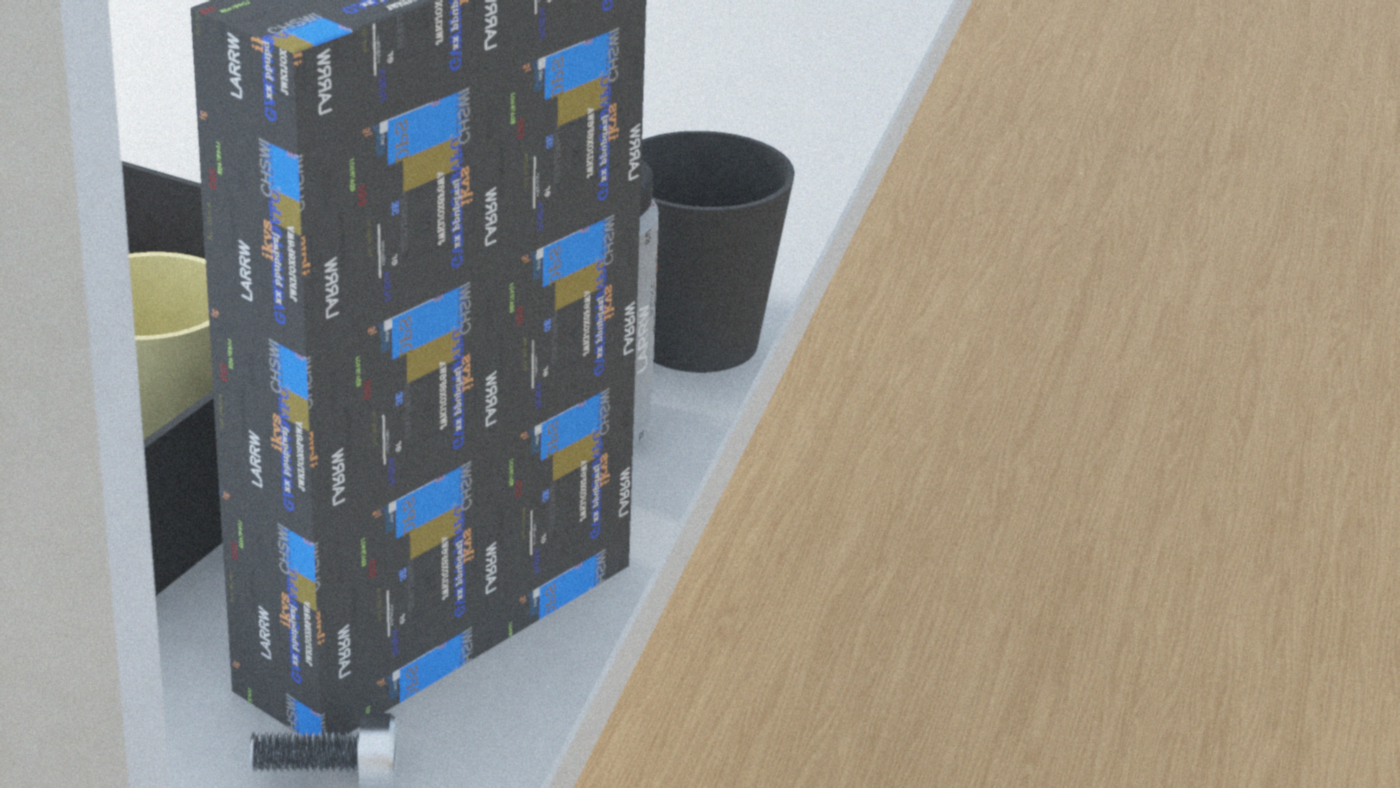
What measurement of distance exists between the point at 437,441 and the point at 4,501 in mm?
463

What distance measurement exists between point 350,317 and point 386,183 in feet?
0.170

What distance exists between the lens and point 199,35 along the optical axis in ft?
3.128

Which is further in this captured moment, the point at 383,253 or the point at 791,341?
the point at 791,341

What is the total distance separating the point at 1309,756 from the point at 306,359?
1.283m

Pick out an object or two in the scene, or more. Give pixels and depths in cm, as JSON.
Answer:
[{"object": "cup", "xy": [714, 244], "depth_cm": 129.5}]

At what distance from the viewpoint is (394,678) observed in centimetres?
109.3

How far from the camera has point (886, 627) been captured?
2198 mm

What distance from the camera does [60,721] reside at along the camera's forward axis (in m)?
0.626

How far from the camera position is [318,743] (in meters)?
1.043

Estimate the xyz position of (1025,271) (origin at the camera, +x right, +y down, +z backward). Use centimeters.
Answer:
(33.0, -12.4, -274.1)

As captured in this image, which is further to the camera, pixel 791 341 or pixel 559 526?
pixel 791 341

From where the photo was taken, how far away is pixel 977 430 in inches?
97.22

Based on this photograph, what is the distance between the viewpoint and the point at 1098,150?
2995mm

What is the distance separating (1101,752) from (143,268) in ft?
3.425

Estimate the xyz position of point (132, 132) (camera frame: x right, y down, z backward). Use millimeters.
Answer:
(-326, -150, -1554)

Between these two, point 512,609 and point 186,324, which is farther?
point 186,324

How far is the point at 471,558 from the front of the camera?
110.3 centimetres
